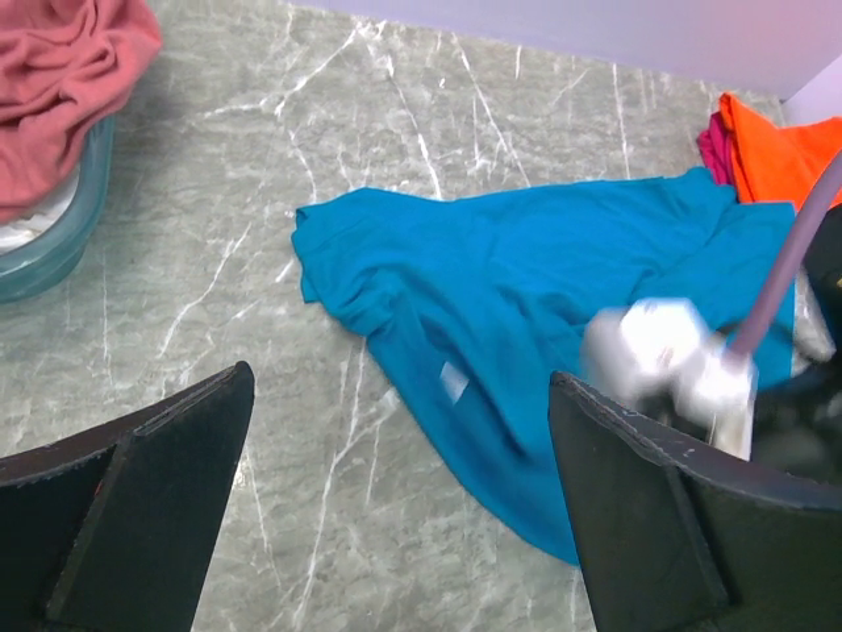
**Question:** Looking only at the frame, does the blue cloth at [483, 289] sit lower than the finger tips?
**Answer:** No

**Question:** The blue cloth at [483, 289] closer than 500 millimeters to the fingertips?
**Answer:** Yes

